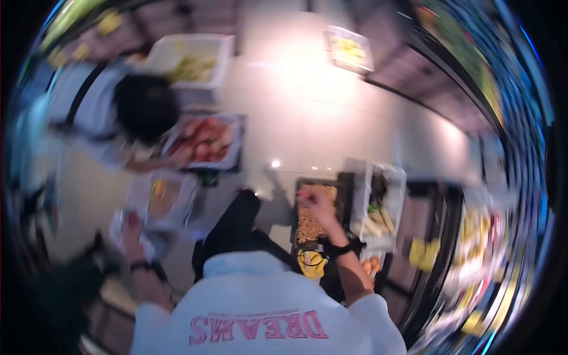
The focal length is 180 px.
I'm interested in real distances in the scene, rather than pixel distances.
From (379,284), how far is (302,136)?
50.07 inches

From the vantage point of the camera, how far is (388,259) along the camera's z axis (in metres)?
1.011

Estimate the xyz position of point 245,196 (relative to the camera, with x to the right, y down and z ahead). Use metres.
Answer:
(-0.203, 0.158, 0.982)

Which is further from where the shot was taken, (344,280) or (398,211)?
(398,211)

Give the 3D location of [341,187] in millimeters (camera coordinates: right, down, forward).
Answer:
(447, 148, 1316)

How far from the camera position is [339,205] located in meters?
1.305

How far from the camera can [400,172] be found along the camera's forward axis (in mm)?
1032

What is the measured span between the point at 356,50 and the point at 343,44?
0.508 ft

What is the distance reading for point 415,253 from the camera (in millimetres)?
787

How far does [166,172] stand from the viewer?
906 mm

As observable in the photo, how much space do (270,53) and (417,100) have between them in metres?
1.375

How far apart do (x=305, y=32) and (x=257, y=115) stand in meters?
0.910

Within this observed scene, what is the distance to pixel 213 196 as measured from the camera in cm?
118.5

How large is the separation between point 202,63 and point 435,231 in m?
1.779

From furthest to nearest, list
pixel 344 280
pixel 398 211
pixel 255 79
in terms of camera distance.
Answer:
1. pixel 255 79
2. pixel 398 211
3. pixel 344 280

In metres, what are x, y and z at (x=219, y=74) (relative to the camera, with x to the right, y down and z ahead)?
(-0.428, -0.632, 1.067)

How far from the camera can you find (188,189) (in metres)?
0.984

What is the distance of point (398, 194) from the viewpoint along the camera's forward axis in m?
1.041

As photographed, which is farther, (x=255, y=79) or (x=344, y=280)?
(x=255, y=79)

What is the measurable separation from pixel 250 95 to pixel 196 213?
36.73 inches

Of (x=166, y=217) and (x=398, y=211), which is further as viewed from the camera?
(x=398, y=211)

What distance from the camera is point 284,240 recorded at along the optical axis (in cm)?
122.9

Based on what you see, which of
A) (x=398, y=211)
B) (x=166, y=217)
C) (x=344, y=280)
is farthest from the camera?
(x=398, y=211)
